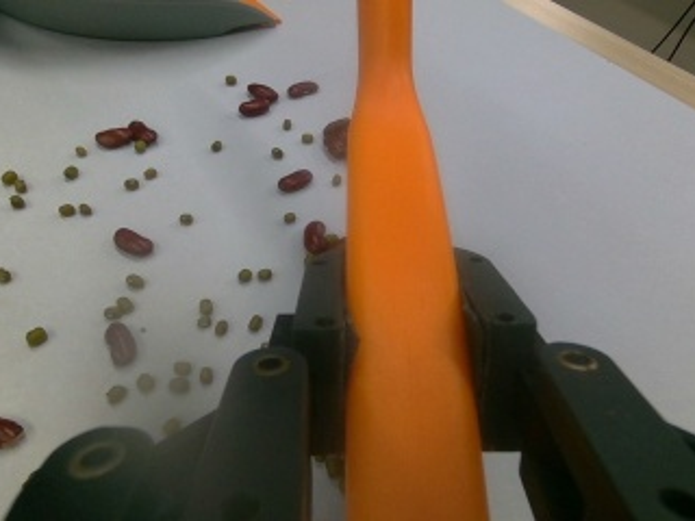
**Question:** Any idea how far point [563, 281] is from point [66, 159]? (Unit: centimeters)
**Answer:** 20.8 cm

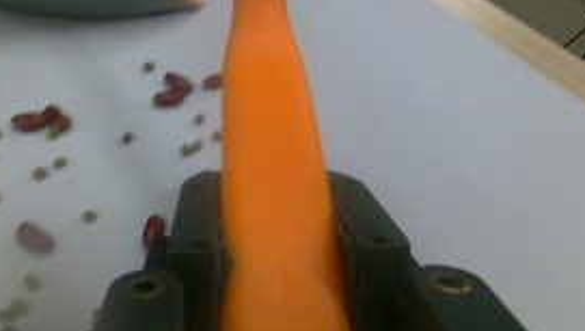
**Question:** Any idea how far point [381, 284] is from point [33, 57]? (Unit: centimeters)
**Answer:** 21.4 cm

